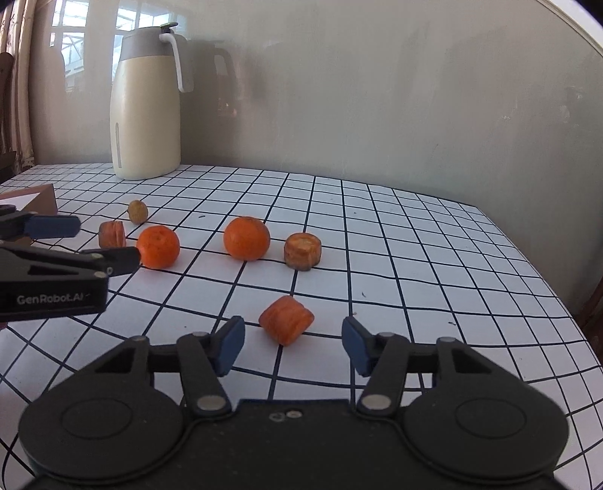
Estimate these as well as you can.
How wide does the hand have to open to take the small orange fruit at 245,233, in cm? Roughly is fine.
4
